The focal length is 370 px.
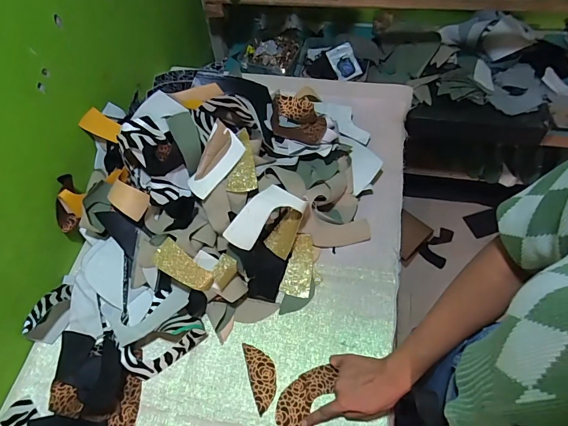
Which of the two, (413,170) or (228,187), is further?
(413,170)

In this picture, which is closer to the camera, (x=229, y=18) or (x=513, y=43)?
(x=513, y=43)

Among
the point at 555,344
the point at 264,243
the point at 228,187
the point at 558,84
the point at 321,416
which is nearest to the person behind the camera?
the point at 555,344

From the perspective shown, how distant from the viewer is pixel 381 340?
2.028 ft

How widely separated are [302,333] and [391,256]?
8.51 inches

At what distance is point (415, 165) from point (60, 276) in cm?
121.9

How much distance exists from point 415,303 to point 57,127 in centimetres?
127.4

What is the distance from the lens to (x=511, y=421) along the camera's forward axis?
0.827 feet

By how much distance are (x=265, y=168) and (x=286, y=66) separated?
22.32 inches

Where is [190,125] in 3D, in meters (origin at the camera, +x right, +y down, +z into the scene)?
(-0.158, -0.148, 0.624)

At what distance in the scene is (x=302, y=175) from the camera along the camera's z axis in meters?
0.685

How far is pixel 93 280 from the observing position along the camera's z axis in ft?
2.110

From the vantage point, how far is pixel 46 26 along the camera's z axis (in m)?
0.563

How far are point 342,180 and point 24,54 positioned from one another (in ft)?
1.791

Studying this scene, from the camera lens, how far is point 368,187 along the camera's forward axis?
2.451 ft

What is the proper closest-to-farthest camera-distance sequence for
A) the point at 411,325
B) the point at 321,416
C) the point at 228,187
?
the point at 321,416 → the point at 228,187 → the point at 411,325

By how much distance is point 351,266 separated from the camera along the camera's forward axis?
2.274 feet

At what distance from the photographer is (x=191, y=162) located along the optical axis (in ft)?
2.084

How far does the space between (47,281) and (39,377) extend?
0.157 metres

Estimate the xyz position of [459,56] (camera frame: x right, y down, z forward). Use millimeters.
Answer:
(501, -447, 1092)

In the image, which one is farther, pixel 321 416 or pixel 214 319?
pixel 214 319

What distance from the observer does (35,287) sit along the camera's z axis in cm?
62.3

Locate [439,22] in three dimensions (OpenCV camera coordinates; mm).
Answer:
(469, -577, 1155)
